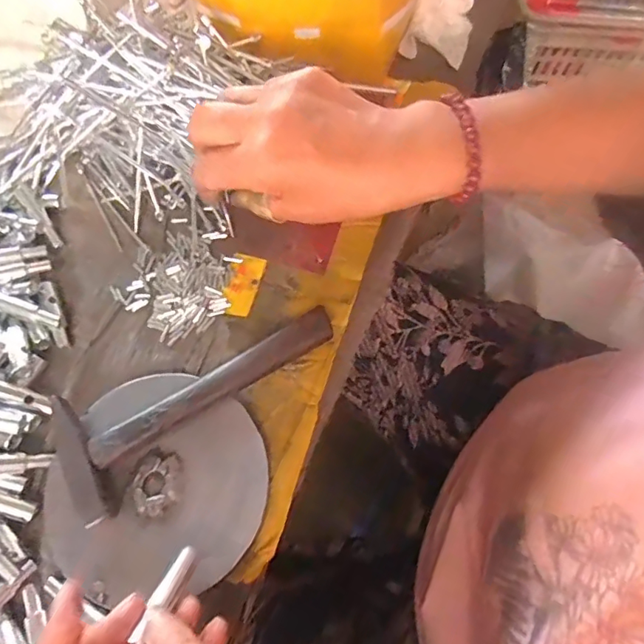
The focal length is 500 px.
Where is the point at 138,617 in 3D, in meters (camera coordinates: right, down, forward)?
(-0.081, 0.130, 0.220)

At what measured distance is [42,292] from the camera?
1.120 ft

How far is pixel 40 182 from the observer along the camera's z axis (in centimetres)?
38.1

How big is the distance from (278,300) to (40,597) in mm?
216

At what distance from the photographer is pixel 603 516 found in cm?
25.0

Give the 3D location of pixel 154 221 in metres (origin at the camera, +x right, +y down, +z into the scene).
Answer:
(-0.123, -0.074, 0.368)

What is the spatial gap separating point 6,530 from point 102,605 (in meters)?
0.073

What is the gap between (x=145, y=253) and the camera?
0.356 meters

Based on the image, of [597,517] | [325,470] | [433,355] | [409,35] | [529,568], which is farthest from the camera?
[325,470]

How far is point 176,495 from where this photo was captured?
28.5 centimetres

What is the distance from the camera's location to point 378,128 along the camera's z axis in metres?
0.291

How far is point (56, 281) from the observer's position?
1.164 feet

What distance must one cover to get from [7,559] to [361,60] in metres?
0.406

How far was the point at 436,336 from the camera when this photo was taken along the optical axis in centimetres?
47.6

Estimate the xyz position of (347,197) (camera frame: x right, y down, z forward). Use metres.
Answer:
(0.015, -0.074, 0.298)

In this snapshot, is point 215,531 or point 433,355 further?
point 433,355

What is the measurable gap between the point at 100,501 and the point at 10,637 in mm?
79

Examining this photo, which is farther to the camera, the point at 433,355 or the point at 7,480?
the point at 433,355

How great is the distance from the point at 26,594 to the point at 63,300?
0.181m

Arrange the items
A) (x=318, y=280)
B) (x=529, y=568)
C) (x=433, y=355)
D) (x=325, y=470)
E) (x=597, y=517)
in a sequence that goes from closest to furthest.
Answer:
(x=597, y=517)
(x=529, y=568)
(x=318, y=280)
(x=433, y=355)
(x=325, y=470)

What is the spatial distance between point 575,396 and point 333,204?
18.9 centimetres

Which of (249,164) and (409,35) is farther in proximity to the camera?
(409,35)

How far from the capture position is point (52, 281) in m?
0.354
